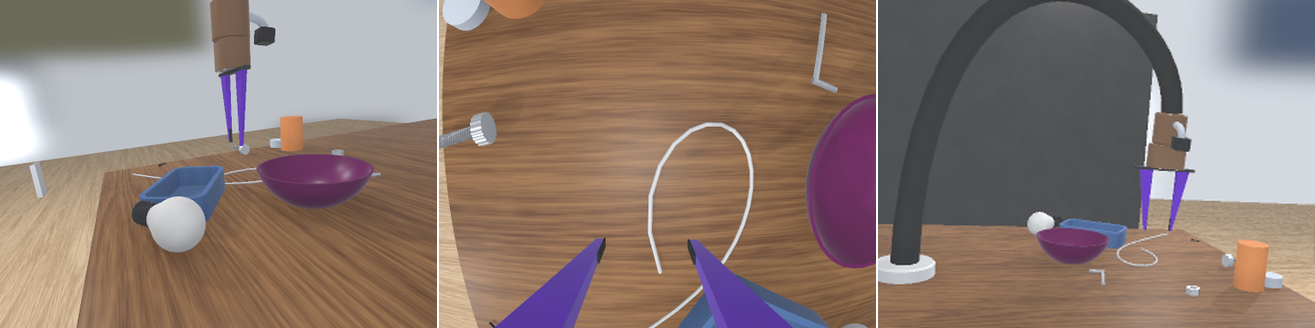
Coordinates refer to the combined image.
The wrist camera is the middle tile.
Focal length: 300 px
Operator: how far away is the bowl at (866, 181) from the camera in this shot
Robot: 22.1 cm.
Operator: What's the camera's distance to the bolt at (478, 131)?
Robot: 18.1 cm.
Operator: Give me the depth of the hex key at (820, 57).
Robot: 20.5 cm.
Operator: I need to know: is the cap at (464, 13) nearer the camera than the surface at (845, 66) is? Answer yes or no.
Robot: Yes.
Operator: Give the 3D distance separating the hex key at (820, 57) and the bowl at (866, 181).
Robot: 11.6 cm.
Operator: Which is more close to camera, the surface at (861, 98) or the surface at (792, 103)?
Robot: The surface at (861, 98).
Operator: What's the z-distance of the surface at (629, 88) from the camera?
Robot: 20.6 cm.
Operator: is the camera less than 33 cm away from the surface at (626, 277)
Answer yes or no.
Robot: Yes.
